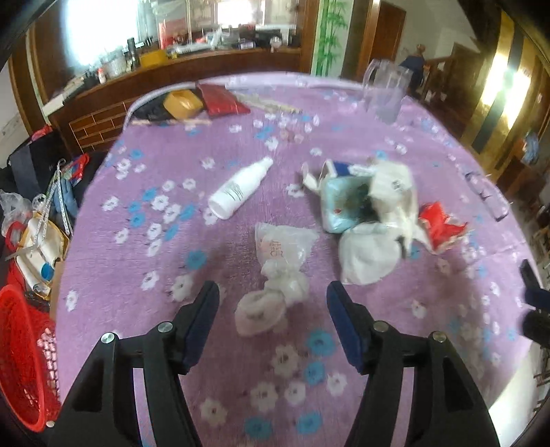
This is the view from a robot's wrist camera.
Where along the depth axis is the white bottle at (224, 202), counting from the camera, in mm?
202

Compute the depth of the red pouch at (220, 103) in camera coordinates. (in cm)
35.0

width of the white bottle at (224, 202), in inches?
1.1

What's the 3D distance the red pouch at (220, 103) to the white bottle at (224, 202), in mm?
271

